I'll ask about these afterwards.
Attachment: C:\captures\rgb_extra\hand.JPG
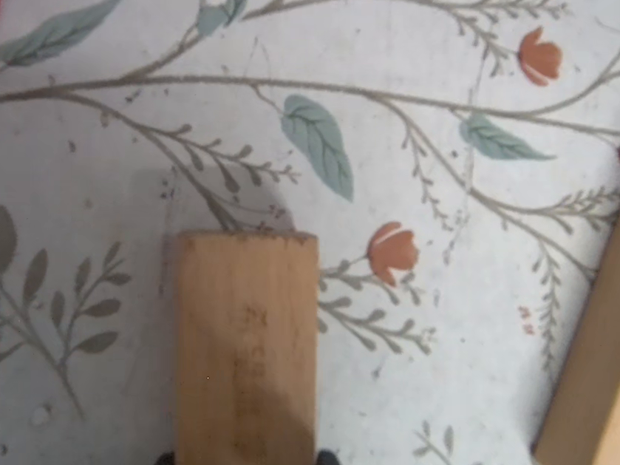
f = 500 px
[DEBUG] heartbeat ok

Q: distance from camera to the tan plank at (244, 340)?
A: Approx. 8.5 centimetres
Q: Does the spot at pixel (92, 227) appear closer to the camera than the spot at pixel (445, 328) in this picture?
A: Yes
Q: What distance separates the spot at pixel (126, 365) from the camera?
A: Approx. 9.6 centimetres
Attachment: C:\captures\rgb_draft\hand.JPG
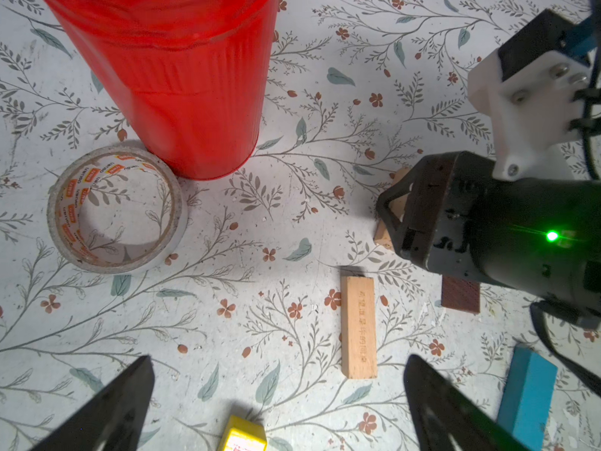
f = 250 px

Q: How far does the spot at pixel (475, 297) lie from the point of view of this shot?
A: Approx. 24.2 centimetres
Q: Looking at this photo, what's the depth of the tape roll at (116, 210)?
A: Approx. 19.5 centimetres
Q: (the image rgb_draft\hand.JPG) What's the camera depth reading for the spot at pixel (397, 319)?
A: Approx. 23.9 centimetres
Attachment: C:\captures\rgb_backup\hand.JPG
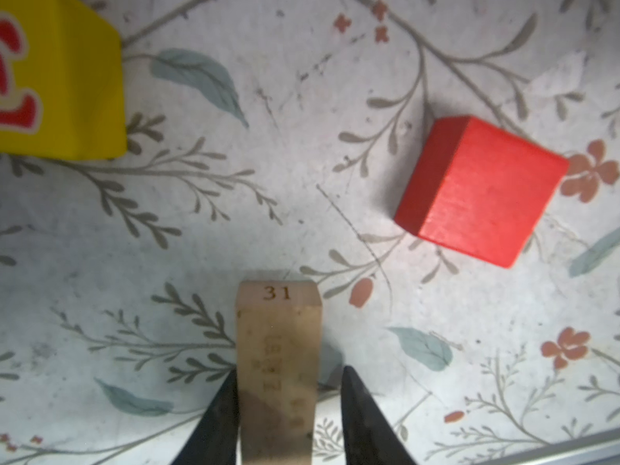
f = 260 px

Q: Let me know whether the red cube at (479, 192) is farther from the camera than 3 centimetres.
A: Yes
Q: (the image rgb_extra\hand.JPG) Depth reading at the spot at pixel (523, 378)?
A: Approx. 12.2 centimetres
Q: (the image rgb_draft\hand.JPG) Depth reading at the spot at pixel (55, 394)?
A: Approx. 16.3 centimetres
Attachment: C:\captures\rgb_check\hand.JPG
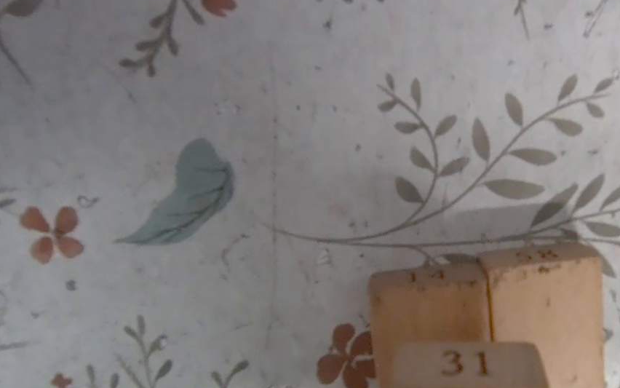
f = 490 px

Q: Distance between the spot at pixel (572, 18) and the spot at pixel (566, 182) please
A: Approx. 3.3 centimetres
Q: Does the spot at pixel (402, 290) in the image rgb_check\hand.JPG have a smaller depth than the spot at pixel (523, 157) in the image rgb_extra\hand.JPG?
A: Yes
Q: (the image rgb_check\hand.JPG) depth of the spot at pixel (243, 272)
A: Approx. 11.9 centimetres
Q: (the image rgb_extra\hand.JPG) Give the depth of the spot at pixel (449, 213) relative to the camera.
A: Approx. 11.4 centimetres
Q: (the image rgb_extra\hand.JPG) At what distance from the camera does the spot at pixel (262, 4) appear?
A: Approx. 10.0 centimetres
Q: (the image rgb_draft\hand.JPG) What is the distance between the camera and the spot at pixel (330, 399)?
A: Approx. 21.1 centimetres
